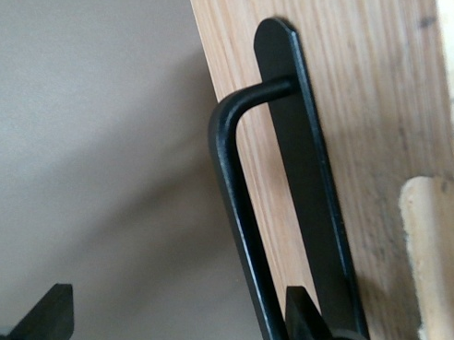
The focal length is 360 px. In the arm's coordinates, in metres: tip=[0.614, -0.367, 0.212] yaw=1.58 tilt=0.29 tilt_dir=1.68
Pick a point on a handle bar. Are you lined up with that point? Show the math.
Handle bar: pixel (241, 210)
Spot straight below the gripper: (130, 183)
Gap right in the image ≈ 0.014 m
Gap up in the image ≈ 0.040 m (measured parallel to the ground, though from here the point appears below the landing spot)
Image right, in the arm's axes = (cos(yaw), sin(yaw)) = (cos(1.58), sin(1.58)) = (-0.009, 1.000)
Image up, in the arm's axes = (-sin(yaw), cos(yaw)) = (-1.000, -0.009)
Move = gap right × image right + gap up × image up = 0.014 × (-0.009, 1.000) + 0.040 × (-1.000, -0.009) = (-0.040, 0.014) m
Target = tip + move = (0.614, -0.367) + (-0.040, 0.014) = (0.574, -0.353) m
Distance to move = √((-0.040)² + 0.014²) = 0.042 m
Lined up (within 0.02 m)? 0.042 ≥ 0.02, so no
